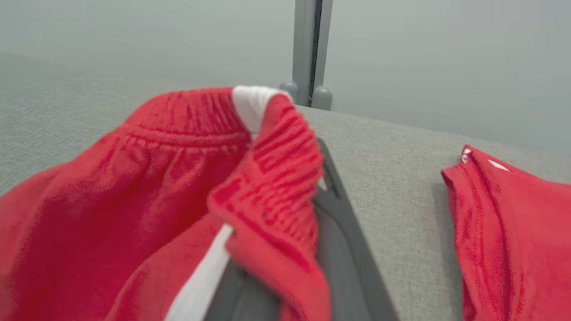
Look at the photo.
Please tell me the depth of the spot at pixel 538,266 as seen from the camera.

7 inches

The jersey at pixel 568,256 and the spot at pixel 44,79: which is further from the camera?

The spot at pixel 44,79

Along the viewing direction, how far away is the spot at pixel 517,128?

22 inches

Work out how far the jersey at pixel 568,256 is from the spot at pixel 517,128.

18 inches

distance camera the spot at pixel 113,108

14 inches

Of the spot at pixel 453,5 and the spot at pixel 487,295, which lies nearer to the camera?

The spot at pixel 487,295

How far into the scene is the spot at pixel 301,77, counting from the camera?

25 inches

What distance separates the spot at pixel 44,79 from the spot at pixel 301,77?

16 inches

